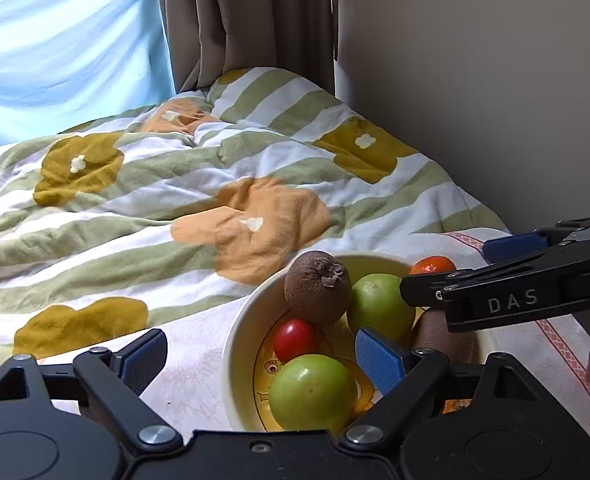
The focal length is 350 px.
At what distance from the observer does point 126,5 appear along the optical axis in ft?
3.10

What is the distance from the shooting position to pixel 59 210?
637mm

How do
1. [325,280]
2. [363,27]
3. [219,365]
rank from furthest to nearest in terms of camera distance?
1. [363,27]
2. [219,365]
3. [325,280]

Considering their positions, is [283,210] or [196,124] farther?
[196,124]

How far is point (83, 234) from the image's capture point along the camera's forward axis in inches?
23.06

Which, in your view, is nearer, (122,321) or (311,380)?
(311,380)

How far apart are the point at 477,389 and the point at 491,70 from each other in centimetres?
88.6

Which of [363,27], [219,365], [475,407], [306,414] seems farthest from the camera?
[363,27]

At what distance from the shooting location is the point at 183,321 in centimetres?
29.5

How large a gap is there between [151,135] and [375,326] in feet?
2.31

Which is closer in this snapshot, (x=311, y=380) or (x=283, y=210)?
(x=311, y=380)

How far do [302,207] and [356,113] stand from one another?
0.43 metres

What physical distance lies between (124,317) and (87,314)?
0.218ft

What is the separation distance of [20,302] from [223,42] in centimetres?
90.2

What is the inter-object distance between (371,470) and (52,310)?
59.4 cm

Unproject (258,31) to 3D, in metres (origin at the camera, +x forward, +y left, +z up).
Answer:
(0.992, 0.102, 0.677)

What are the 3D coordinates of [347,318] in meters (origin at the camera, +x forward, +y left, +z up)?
(0.248, -0.039, -0.056)

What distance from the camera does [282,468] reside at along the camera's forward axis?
0.05 metres

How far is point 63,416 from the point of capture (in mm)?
55

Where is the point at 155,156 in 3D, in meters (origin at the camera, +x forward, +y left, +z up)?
(0.685, 0.291, 0.178)

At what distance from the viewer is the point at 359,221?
637 mm

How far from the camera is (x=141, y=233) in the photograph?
0.58 m

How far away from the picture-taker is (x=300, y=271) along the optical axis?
0.757 feet
